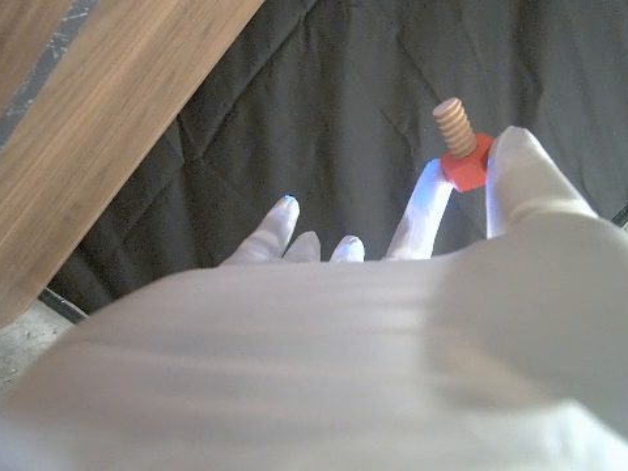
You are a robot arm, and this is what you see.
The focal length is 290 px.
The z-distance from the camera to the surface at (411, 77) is 52 centimeters.
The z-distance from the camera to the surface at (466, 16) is 50 centimeters.
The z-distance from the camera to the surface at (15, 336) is 60 centimeters.
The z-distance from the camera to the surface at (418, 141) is 55 centimeters.
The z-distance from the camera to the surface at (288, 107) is 53 centimeters.
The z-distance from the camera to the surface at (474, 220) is 59 centimeters.
